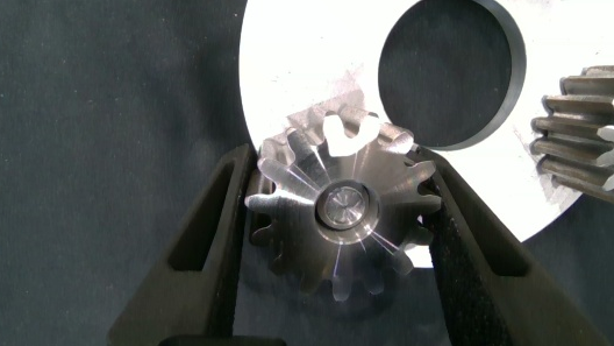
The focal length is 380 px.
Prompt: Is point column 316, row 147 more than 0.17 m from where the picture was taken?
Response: no

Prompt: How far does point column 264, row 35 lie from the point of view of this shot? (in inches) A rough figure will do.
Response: approx. 5 in

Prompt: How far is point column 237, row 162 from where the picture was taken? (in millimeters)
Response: approx. 111 mm

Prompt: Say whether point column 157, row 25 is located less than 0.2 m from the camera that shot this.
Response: yes

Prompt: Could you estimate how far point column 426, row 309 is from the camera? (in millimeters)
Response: approx. 155 mm

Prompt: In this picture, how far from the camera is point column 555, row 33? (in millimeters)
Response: approx. 127 mm

